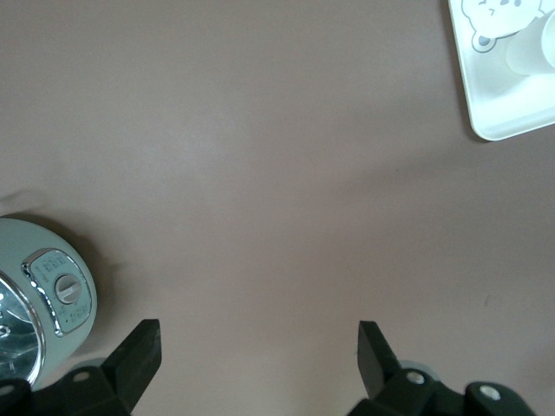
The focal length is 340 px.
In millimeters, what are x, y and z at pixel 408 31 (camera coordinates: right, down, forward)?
(170, -238, 440)

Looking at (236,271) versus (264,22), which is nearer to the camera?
(264,22)

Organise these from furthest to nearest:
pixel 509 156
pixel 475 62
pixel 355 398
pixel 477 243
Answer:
1. pixel 355 398
2. pixel 477 243
3. pixel 509 156
4. pixel 475 62

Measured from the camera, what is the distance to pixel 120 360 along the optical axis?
0.116 m

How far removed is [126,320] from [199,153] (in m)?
0.312

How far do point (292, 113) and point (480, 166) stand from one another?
0.279 m

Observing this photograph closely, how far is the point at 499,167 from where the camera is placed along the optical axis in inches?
18.72

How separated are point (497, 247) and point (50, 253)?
2.134ft

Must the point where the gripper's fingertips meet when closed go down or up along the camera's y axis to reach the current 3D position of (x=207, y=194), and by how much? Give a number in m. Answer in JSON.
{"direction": "up", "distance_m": 0.088}

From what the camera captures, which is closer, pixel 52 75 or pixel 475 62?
pixel 475 62

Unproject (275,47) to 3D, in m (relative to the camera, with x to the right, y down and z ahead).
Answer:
(-0.007, -0.223, 0.452)

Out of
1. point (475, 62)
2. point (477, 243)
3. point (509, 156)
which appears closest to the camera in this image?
point (475, 62)

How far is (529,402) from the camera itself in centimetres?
56.5

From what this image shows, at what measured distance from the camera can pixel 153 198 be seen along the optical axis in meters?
0.511

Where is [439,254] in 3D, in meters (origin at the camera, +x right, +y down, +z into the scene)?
(0.242, 0.065, 0.510)

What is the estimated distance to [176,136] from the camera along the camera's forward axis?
0.487m

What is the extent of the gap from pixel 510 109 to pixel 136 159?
53.3 centimetres

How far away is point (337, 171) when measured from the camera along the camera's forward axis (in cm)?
48.8

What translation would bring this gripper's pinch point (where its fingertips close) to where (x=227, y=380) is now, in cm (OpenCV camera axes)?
(-8.1, 23.3, 41.9)

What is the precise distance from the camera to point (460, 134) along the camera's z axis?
1.534ft

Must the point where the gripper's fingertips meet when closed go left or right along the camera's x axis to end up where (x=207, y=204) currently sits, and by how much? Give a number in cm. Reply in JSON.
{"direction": "left", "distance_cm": 9.9}

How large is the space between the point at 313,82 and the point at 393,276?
0.314 metres

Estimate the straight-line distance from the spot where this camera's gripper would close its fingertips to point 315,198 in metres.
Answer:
0.350

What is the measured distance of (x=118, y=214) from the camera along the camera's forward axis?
0.519 meters

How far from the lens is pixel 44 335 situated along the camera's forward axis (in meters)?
0.427

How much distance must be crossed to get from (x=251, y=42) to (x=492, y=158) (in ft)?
1.229

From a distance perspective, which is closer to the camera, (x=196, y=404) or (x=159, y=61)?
(x=159, y=61)
